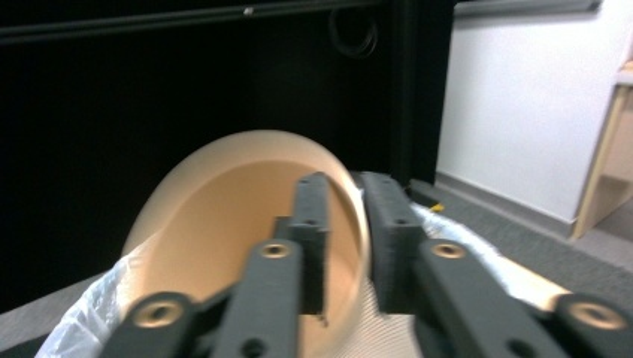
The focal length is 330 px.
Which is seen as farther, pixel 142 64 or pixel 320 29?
pixel 320 29

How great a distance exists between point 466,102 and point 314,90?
0.796 metres

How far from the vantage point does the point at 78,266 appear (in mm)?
1237

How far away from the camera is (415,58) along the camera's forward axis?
1470 millimetres

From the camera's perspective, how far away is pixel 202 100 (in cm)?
122.9

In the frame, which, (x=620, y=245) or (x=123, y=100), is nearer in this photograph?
(x=123, y=100)

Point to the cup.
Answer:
(224, 217)

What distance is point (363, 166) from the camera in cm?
175.3

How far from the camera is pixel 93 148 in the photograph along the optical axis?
110.7cm

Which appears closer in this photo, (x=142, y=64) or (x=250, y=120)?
(x=142, y=64)

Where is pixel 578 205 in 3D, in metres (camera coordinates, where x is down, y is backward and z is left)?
(0.114, -1.381, -1.128)

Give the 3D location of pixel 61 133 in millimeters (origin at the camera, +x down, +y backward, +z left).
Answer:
(-147, -1046, 825)

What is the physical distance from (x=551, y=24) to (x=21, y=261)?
2131mm

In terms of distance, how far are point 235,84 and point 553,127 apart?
1323mm

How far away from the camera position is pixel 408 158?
5.607 ft

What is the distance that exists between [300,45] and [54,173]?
3.324 ft

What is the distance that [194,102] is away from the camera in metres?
1.218

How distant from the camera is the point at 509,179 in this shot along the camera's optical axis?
1.602 meters
